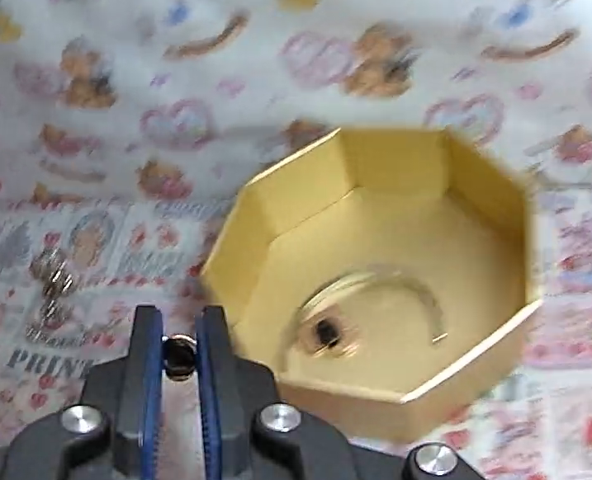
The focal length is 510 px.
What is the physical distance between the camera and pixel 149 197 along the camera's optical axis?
272 millimetres

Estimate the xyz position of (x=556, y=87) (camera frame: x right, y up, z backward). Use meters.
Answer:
(0.113, 0.059, -0.187)

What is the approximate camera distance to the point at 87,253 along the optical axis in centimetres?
25.5

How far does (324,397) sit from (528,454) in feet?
0.26

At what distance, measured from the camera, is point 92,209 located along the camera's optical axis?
27.4cm

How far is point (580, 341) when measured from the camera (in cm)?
18.1

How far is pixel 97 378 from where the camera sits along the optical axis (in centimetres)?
9.1

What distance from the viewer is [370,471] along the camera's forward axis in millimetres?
79

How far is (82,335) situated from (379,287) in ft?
0.45

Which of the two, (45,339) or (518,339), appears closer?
(518,339)

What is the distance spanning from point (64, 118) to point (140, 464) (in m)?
0.21

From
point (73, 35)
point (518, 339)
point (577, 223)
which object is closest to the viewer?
point (518, 339)

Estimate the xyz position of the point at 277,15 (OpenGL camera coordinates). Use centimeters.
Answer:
(-0.5, 8.6, -18.1)

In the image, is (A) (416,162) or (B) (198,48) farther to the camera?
(A) (416,162)

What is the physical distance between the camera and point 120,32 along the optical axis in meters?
0.19

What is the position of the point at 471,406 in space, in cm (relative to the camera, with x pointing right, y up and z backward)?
(6.5, -6.0, -16.8)

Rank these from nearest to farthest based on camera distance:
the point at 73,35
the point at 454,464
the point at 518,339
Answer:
the point at 454,464 < the point at 518,339 < the point at 73,35

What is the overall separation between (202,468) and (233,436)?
10.9 centimetres

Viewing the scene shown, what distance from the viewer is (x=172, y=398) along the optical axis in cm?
19.4

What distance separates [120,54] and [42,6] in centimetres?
4.1

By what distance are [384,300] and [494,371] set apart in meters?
0.06

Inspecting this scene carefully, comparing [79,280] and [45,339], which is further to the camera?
[79,280]

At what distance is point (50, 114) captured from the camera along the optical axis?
0.749ft
